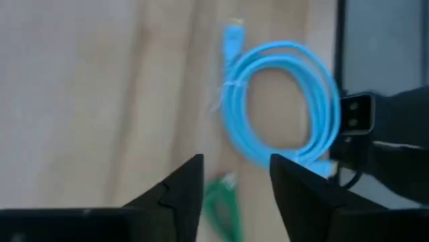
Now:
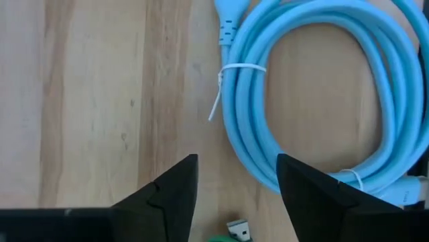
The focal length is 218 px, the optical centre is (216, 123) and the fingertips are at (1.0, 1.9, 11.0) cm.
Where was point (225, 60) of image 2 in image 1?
[225, 80]
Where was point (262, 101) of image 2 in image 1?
[245, 107]
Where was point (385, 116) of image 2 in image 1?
[311, 122]
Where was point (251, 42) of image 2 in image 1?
[239, 73]
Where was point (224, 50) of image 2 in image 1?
[225, 74]
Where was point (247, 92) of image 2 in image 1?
[237, 101]
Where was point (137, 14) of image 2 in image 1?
[179, 51]
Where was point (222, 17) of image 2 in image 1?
[226, 57]
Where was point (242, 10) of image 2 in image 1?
[236, 55]
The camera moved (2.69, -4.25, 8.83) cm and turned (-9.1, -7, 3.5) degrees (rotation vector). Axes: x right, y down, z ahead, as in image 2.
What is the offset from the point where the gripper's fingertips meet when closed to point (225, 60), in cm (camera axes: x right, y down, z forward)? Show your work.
Same point in image 1: (225, 80)
Lens distortion: small
Without the rotation = (225, 80) rotated by (9.1, 7, -3.5) degrees = (249, 40)
Shift in x = 249 - 225 = 24 px
Pixels from centre = 249 - 216 = 33 px
Depth = (focal length * move right - pixels from centre * move ahead) / shift = (218 * 2.69 - 33 * 8.83) / 24 = (586.42 - 291.39) / 24 = 295.03 / 24 = 12.3 cm
Right of the camera = (x - centre x) * depth / focal length = (225 - 216) * 12.3 / 218 = 0.5 cm
Down from the camera = (y - centre y) * depth / focal length = (60 - 123) * 12.3 / 218 = -3.6 cm
Offset = (right, down, depth) - fingertips = (0.5, -3.6, 12.3) - (1.0, 1.9, 11.0) = (-0.5, -5.5, 1.3) cm
Between the fingers? no
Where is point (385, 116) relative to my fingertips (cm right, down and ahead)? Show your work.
Same point in image 1: (311, 122)
Lens distortion: small
Without the rotation = (311, 122) rotated by (9.1, 7, -3.5) degrees = (345, 79)
Shift in x = 345 - 385 = -40 px
Pixels from centre = 345 - 216 = 129 px
Depth = (focal length * move right - pixels from centre * move ahead) / shift = (218 * 2.69 - 129 * 8.83) / (-40) = (586.42 - 1139.07) / (-40) = -552.65 / (-40) = 13.8 cm
Right of the camera ~ 10.9 cm
Down from the camera ~ -0.4 cm
Offset = (right, down, depth) - fingertips = (10.9, -0.4, 13.8) - (1.0, 1.9, 11.0) = (9.9, -2.3, 2.8) cm
Between the fingers? no
